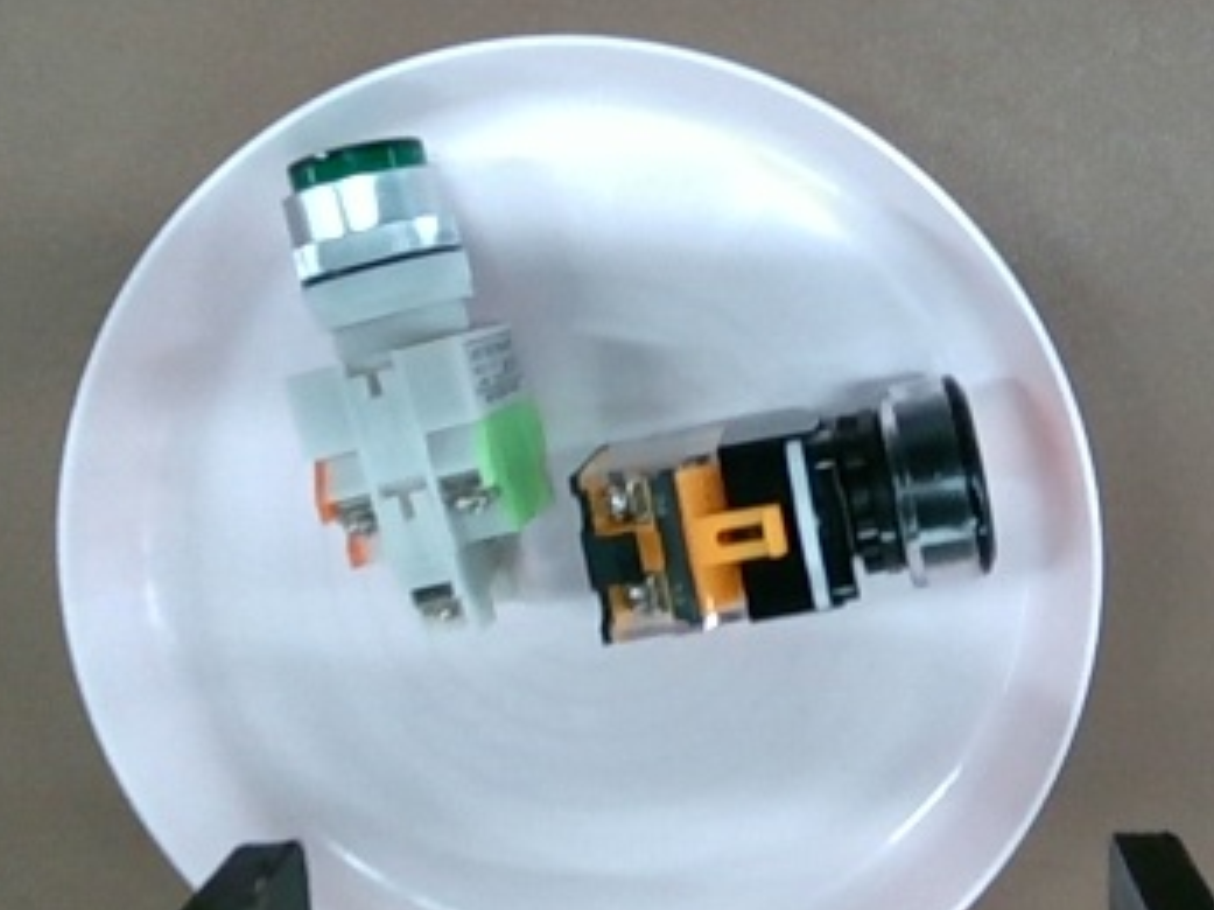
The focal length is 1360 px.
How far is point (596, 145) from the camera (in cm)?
24.5
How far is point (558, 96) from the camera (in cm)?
24.2
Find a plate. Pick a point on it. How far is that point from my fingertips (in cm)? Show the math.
Where the fingertips would meet: at (709, 862), depth ≈ 16.4 cm
Plate: at (655, 852), depth ≈ 26.2 cm
Ahead = object depth − fingertip depth = 26.2 − 16.4 = 9.8 cm
Right of the fingertips ≈ -1.7 cm
Down from the fingertips ≈ 3.4 cm
Distance = √(ahead² + right² + down²) = √(9.8² + (-1.7)² + 3.4²) = 10.5 cm
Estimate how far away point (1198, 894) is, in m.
0.13
